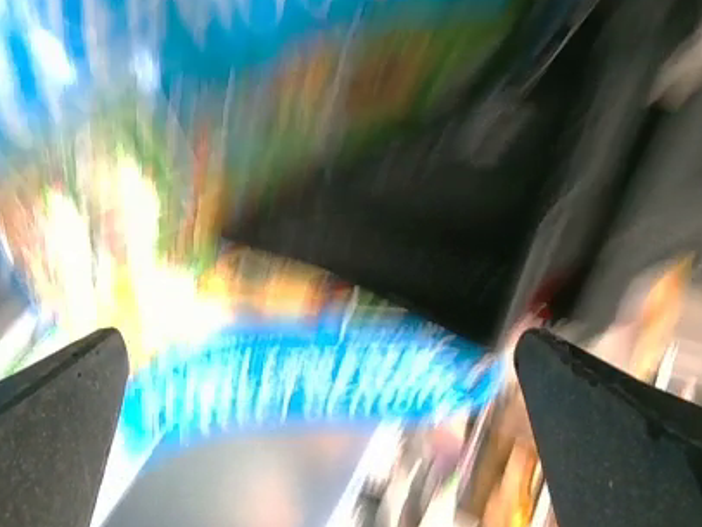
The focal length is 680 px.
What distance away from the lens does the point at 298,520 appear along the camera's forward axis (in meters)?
0.569

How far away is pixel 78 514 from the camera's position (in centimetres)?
12.0

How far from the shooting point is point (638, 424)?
0.096 metres

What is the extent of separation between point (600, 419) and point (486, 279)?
2.40 inches

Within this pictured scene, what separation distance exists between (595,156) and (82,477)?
0.378 ft

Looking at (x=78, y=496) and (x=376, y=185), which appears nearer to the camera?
(x=78, y=496)

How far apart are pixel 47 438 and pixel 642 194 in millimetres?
121

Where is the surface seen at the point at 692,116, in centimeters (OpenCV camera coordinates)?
(6.6, -2.9, 13.1)

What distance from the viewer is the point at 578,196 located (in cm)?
14.1

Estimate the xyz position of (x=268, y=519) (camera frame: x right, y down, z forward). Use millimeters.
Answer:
(-63, 196, 515)

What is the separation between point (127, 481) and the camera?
33.9 cm

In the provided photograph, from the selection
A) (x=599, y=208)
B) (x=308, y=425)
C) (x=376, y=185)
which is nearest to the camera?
(x=599, y=208)

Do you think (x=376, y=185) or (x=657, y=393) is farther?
(x=376, y=185)

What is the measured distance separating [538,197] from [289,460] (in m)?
0.413

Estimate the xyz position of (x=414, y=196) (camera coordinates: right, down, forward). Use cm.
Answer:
(1.5, -1.6, 16.3)

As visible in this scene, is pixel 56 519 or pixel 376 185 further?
pixel 376 185

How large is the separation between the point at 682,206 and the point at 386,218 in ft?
0.216

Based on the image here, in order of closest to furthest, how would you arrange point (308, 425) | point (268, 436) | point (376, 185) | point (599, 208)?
point (599, 208) < point (376, 185) < point (268, 436) < point (308, 425)

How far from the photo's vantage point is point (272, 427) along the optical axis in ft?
1.560

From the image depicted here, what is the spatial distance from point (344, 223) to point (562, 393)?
71 mm

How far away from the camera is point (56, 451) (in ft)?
0.358

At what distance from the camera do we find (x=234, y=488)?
0.447 metres

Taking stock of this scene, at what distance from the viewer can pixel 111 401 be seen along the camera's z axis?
13.8 cm
